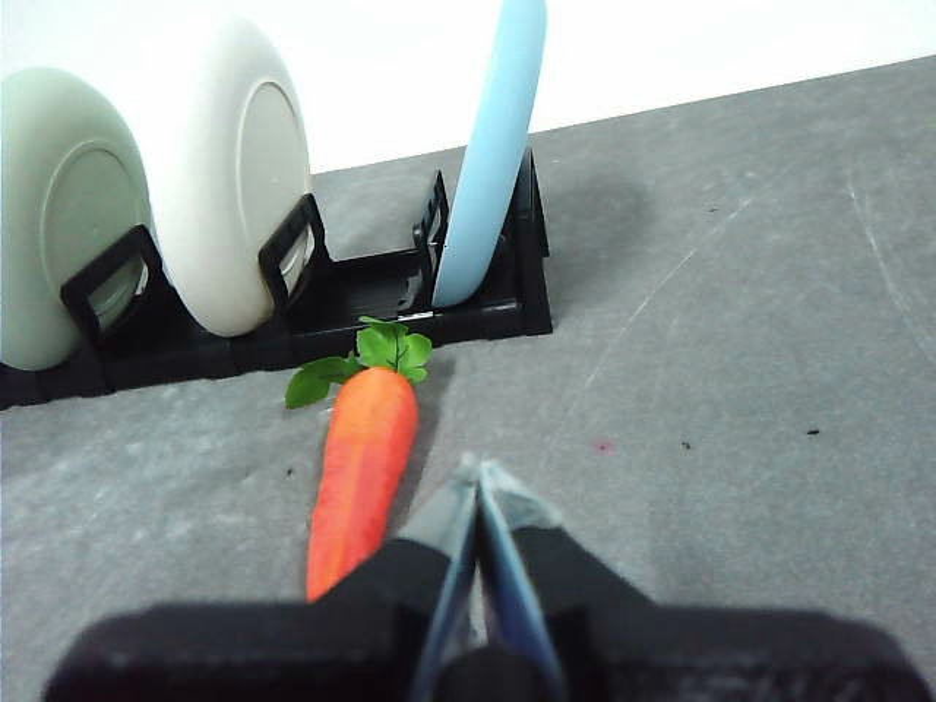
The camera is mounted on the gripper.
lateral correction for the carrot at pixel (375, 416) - left
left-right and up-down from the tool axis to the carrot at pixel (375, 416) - 0.049m to the left, 0.069m down
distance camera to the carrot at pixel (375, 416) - 0.310m
